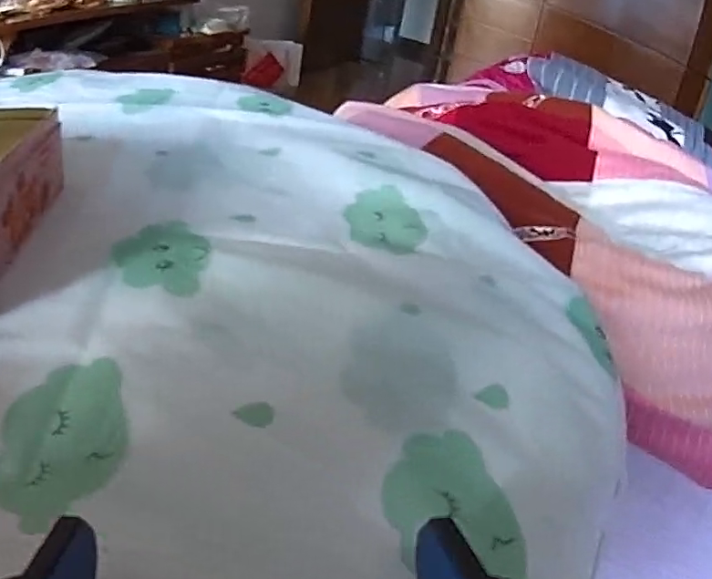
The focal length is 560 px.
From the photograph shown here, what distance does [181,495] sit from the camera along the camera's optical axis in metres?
0.140

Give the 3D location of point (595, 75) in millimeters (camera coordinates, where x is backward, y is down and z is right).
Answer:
(-1548, -682, 765)

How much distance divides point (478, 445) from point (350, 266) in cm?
10.9

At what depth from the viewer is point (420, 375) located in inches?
7.87

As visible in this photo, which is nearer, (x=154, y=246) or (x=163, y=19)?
(x=154, y=246)

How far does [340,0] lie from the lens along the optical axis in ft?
10.748

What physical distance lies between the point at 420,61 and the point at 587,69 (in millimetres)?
3297

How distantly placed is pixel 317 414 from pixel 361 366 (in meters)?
0.030

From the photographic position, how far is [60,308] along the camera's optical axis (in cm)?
19.6

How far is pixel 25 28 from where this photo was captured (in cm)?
108.4

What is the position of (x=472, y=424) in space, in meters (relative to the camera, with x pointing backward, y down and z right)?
(-0.183, 0.044, 0.040)

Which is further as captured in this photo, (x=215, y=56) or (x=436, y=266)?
(x=215, y=56)

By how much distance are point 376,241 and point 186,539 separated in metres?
0.184

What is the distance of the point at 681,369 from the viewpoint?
42.1 centimetres

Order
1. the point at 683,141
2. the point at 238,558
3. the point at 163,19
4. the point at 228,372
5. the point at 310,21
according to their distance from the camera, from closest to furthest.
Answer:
the point at 238,558
the point at 228,372
the point at 683,141
the point at 163,19
the point at 310,21

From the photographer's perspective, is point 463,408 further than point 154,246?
No

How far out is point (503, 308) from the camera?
0.246m

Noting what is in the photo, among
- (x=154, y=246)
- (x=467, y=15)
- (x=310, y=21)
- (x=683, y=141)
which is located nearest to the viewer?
(x=154, y=246)

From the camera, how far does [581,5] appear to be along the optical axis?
8.015ft

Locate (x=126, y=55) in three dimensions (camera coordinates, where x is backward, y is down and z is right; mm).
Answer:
(-1513, -749, -661)

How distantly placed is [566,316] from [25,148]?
10.55 inches

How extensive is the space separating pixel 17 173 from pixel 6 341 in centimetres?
8.7

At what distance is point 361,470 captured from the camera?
160 mm
